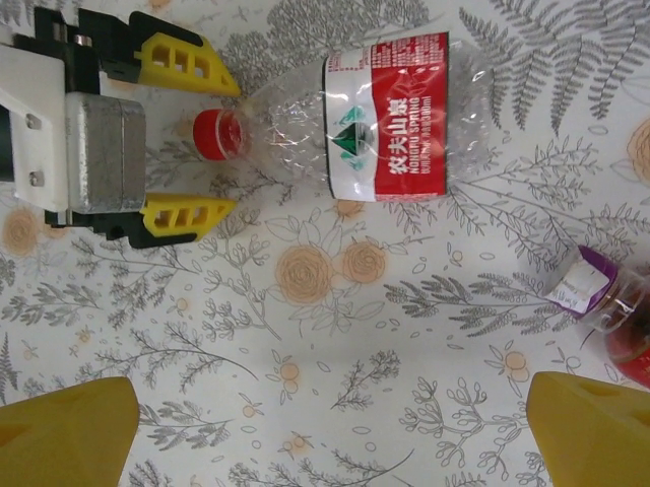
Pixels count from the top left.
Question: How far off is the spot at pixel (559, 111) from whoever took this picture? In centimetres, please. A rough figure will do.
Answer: approximately 22cm

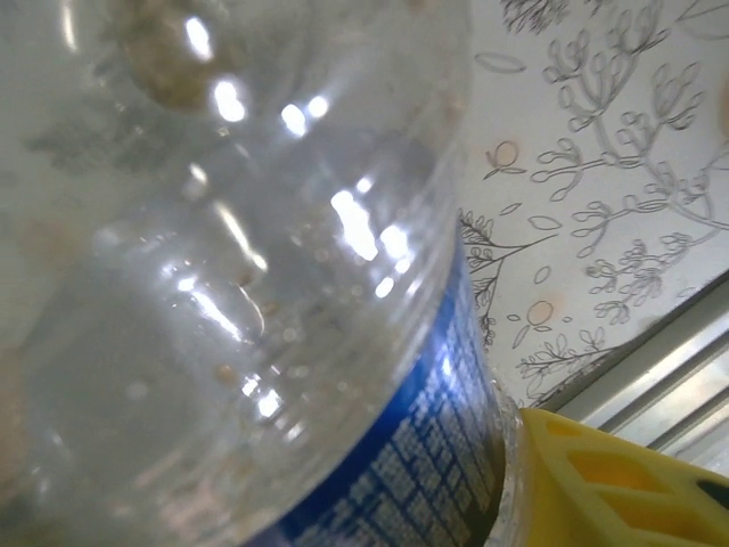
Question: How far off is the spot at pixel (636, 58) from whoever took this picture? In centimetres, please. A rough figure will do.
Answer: approximately 12cm

